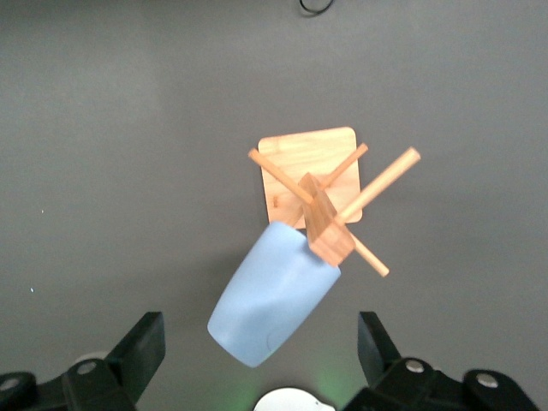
Would you say pixel (480,163) or the cup near (270,300) is farther from the camera?

pixel (480,163)

Please tell me the depth of pixel (437,72) as seen from the camera. Use mm.

519

Looking at this photo, what's the depth of pixel (521,268)? Use mm.

585

Estimate the distance from the camera to pixel (479,214). Use mm.

566

